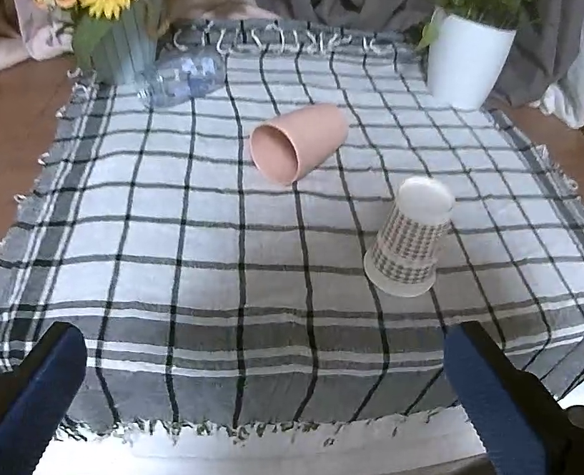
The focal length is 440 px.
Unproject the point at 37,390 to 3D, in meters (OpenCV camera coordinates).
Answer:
(-0.054, 0.035, 0.080)

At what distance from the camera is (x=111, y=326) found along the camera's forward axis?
346 millimetres

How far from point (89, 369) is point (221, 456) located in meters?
0.27

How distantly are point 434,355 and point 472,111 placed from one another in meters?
0.47

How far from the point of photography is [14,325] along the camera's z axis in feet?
1.07

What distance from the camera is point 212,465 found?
1.752 feet

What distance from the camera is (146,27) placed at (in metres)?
0.57

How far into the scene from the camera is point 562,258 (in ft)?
1.49

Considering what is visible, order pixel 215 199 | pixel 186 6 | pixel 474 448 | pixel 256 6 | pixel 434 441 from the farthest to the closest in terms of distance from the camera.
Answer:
pixel 256 6 → pixel 186 6 → pixel 474 448 → pixel 434 441 → pixel 215 199

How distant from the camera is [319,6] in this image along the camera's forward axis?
72.4cm

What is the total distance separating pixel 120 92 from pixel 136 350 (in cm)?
43.6

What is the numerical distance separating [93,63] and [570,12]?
0.81 metres

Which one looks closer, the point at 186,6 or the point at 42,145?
the point at 42,145

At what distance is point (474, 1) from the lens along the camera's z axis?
56.9 centimetres

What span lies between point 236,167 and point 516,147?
17.01 inches

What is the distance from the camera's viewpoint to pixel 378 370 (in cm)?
36.0

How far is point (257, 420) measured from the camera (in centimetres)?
42.1

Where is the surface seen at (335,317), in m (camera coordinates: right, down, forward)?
(0.038, 0.070, 0.379)

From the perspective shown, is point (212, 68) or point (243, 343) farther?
point (212, 68)

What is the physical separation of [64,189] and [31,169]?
7.6 cm

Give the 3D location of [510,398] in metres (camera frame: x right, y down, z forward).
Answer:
(0.046, 0.034, 0.080)

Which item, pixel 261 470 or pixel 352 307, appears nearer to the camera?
pixel 352 307

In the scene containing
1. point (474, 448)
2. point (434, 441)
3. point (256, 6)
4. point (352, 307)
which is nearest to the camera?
point (352, 307)
